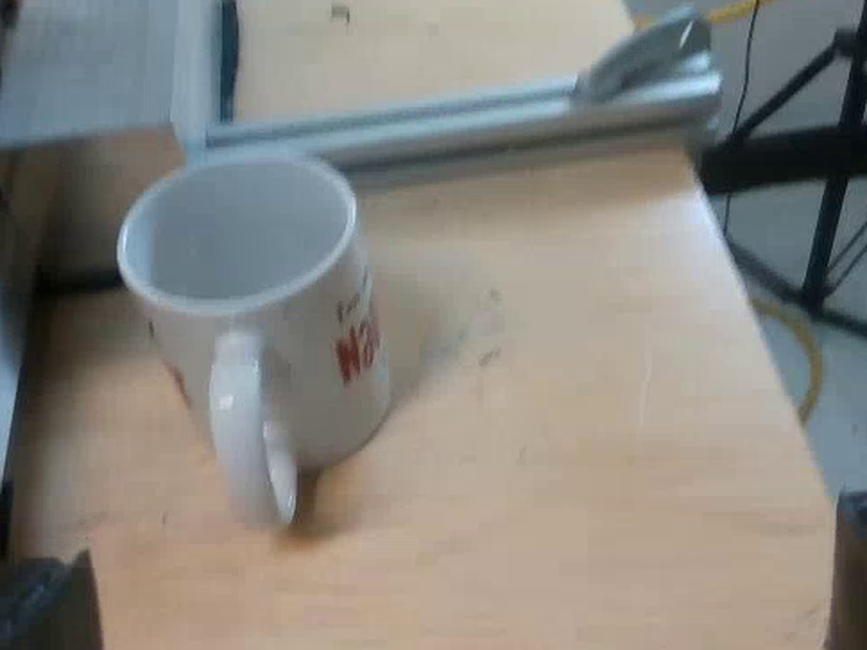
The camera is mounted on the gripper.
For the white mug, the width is 0.074 meters.
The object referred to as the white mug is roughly 0.118 meters long.
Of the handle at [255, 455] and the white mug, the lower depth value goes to the handle.
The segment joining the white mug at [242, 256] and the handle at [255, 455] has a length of 0.104 meters.
